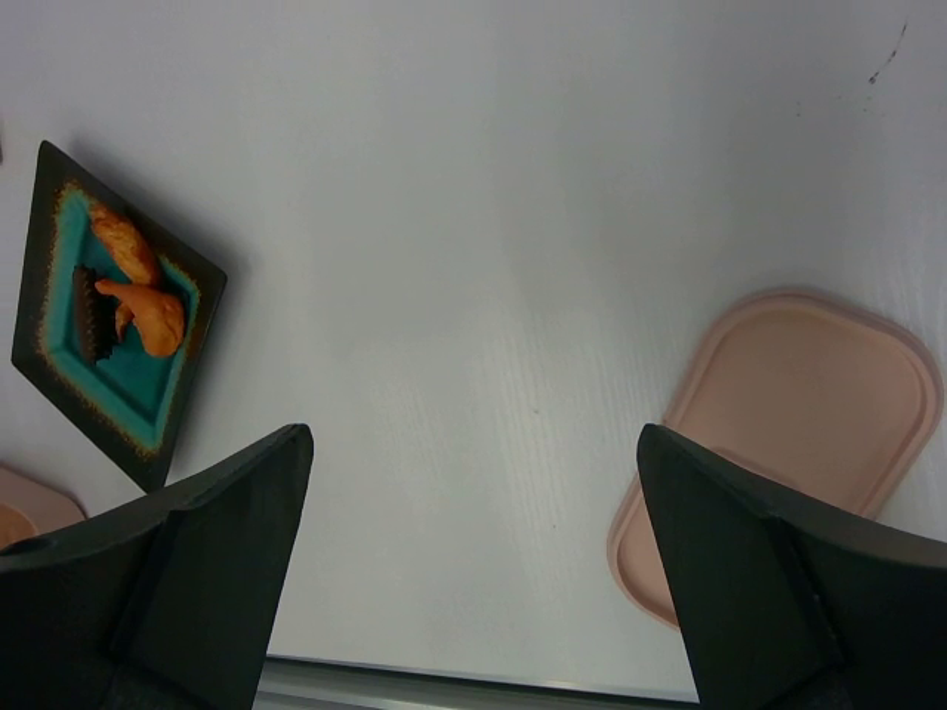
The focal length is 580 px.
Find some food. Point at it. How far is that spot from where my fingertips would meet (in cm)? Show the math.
Where the fingertips would meet: pixel (472, 437), depth ≈ 14.9 cm
Food: pixel (93, 309), depth ≈ 43.1 cm
Ahead = object depth − fingertip depth = 43.1 − 14.9 = 28.2 cm
Right of the fingertips ≈ -28.8 cm
Down from the fingertips ≈ -5.8 cm
Distance = √(ahead² + right² + down²) = √(28.2² + (-28.8)² + (-5.8)²) = 40.7 cm
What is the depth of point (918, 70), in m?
0.23
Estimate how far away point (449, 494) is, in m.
0.36
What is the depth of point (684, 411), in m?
0.29
